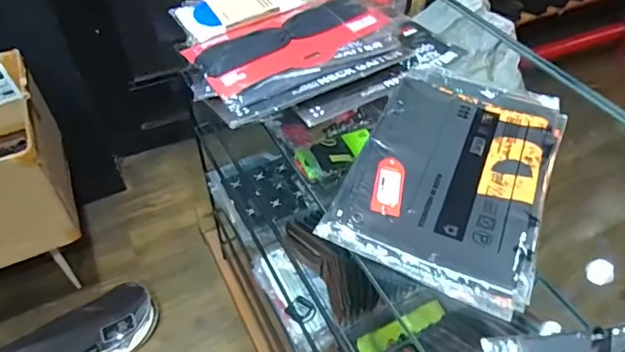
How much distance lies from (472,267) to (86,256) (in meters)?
1.649

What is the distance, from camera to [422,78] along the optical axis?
0.605m

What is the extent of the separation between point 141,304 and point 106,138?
2.177 feet

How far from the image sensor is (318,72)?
0.588m

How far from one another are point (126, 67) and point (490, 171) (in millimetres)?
1568

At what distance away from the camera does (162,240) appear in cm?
186.2

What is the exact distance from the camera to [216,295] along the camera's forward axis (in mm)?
1656

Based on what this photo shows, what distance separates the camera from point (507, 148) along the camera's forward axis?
535 millimetres

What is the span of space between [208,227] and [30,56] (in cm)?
78.0

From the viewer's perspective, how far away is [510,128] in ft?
1.834

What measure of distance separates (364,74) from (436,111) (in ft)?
0.320

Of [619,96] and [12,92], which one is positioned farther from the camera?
[619,96]

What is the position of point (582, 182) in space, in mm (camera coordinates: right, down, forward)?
(1204, 28, 2167)

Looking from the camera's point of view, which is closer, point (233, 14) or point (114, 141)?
point (233, 14)

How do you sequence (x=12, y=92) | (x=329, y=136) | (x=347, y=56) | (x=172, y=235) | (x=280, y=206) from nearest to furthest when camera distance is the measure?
(x=347, y=56)
(x=329, y=136)
(x=280, y=206)
(x=12, y=92)
(x=172, y=235)

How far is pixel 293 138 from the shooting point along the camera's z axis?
108.4 centimetres

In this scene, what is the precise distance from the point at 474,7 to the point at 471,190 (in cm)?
165.3

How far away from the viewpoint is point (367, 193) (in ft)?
1.579

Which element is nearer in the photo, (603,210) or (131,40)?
(131,40)

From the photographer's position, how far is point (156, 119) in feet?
6.409

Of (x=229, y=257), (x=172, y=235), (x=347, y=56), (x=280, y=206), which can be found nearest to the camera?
(x=347, y=56)

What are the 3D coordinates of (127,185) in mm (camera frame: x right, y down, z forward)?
(-759, 38, 1993)

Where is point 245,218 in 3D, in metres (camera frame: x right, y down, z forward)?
(-0.164, 0.105, 1.187)
